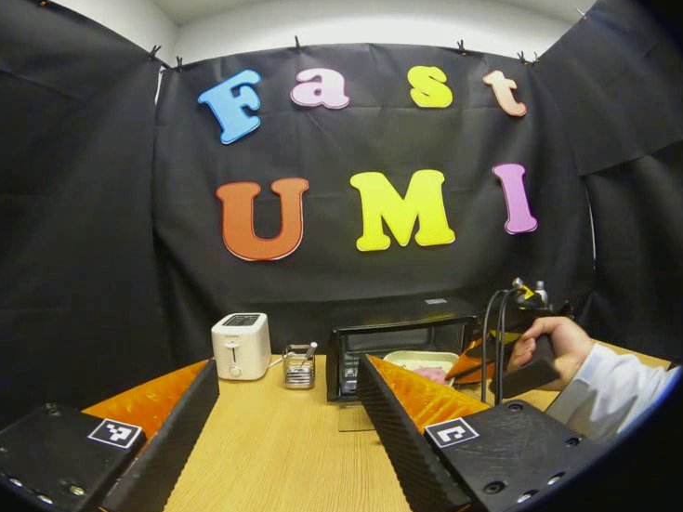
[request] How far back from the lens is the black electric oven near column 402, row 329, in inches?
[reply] About 20.2 inches.
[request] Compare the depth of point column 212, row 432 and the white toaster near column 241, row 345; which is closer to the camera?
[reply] Point column 212, row 432.
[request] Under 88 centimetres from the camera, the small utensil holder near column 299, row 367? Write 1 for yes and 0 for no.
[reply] 1
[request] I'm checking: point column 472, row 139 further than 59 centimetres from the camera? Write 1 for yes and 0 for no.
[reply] 1
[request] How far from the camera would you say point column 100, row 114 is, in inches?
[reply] About 23.1 inches.
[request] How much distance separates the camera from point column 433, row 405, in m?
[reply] About 0.099 metres.
